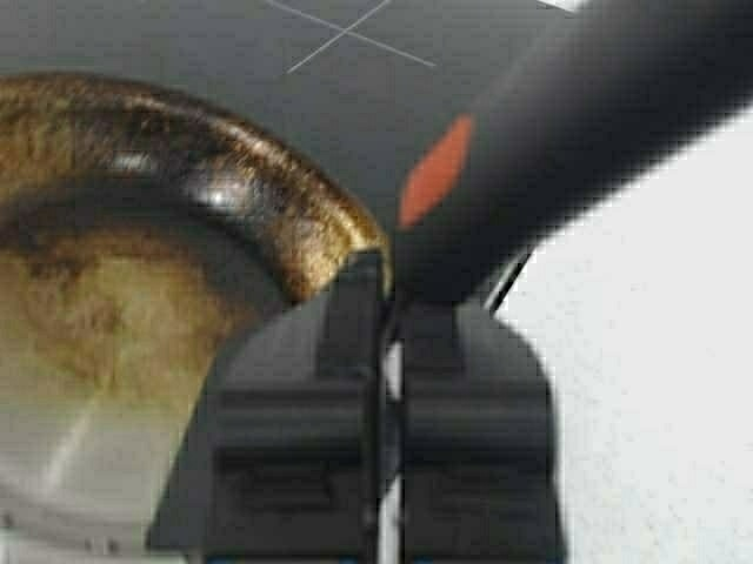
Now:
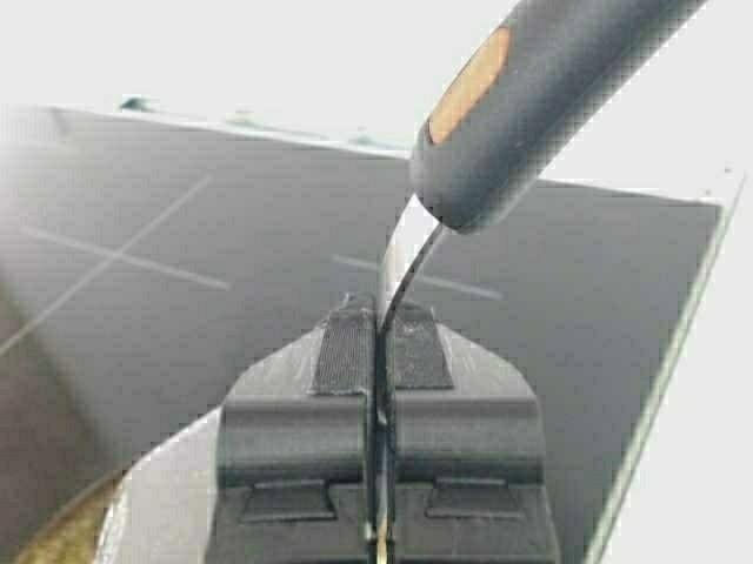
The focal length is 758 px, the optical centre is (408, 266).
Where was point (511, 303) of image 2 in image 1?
[442, 72]
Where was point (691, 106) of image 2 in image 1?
out of view
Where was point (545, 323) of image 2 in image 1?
[475, 93]
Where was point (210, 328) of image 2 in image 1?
[114, 28]
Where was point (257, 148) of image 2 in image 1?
out of view
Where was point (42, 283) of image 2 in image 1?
out of view
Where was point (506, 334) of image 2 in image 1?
[434, 96]
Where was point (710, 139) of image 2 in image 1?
out of view
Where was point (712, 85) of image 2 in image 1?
out of view
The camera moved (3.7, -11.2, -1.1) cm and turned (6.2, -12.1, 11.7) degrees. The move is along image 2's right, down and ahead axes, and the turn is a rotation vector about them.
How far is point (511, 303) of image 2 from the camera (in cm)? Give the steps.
Match in image 1: (442, 72)
Lens distortion: small
Without the rotation = (442, 72) rotated by (-6.2, 12.1, -11.7) degrees = (570, 134)
Parallax in y = 134 − 303 = -169 px
Pixels from centre = 134 − 266 = -132 px
Depth = (focal length × move down − pixels from centre × move ahead) / parallax = (758 × (-11.2) − (-132) × (-1.1)) / (-169) = (-8489.6 − 145.2) / (-169) = -8634.8 / (-169) = 51.1 cm
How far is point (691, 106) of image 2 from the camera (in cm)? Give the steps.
Match in image 1: out of view, so can't triangulate
Estimated depth ≈ 59.6 cm
